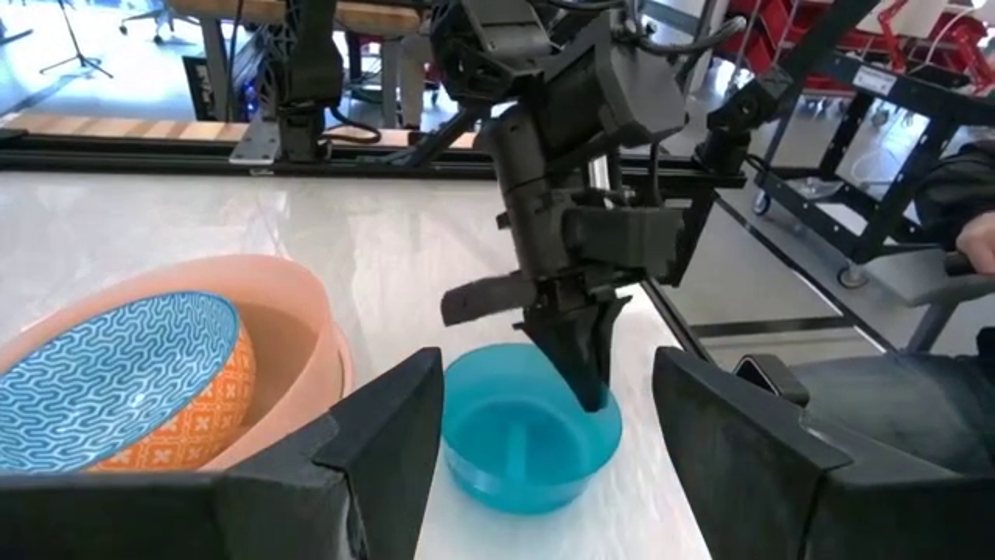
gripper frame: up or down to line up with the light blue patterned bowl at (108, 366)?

Down.

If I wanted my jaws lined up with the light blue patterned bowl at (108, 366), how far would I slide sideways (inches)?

8.9 inches left.

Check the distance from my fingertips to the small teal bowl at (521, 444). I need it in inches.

~9.6 inches.

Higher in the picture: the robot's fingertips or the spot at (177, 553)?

The robot's fingertips.

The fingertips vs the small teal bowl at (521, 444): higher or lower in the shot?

Higher.

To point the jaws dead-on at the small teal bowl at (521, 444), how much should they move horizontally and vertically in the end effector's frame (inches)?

0.1 inches right, 6.3 inches down.

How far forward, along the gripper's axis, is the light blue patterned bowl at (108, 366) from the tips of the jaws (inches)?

~5.7 inches.

